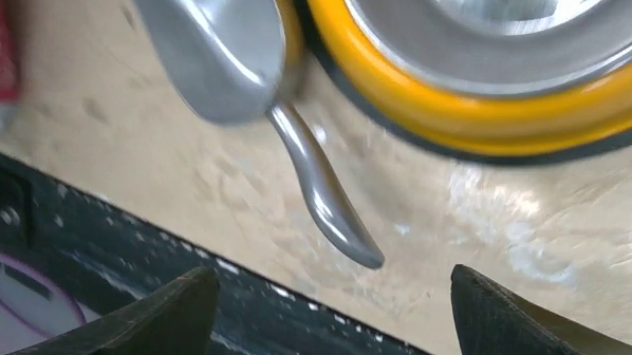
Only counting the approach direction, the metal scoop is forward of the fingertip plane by 0.18 meters.
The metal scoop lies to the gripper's left.
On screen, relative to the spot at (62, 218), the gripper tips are lower.
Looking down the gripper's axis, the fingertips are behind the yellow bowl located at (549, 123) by 0.07 meters.
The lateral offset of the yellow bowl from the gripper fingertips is 0.09 meters right.
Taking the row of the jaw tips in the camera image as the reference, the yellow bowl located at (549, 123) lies above it.
